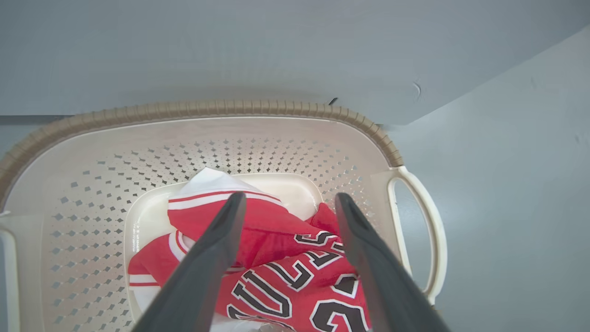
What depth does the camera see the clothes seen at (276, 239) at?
It's about 7.9 inches away.
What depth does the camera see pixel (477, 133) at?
It's about 16.4 inches away.
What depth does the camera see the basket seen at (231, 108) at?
It's about 6.1 inches away.
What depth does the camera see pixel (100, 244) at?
It's about 8.0 inches away.
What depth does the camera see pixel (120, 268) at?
It's about 8.7 inches away.
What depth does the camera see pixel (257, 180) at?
It's about 10.8 inches away.
